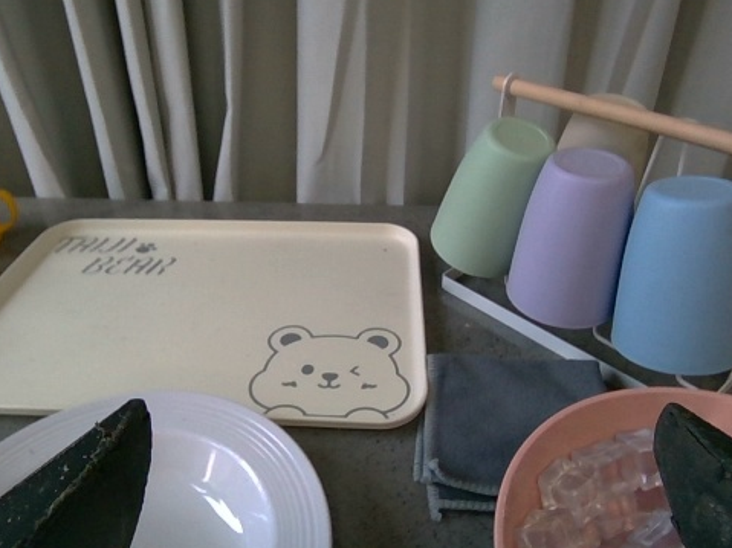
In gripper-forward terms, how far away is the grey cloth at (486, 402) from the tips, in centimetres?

Around 23.8 cm.

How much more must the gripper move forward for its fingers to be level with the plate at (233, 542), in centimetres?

Around 13.9 cm.

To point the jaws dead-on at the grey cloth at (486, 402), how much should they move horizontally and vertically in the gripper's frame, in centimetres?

Right: 8.1 cm; down: 20.4 cm.

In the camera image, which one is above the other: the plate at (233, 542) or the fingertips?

The fingertips.

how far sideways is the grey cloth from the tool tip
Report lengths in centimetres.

Right: 8.1 cm.

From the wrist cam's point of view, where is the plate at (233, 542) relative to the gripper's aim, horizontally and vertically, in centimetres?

Left: 7.4 cm; down: 21.7 cm.

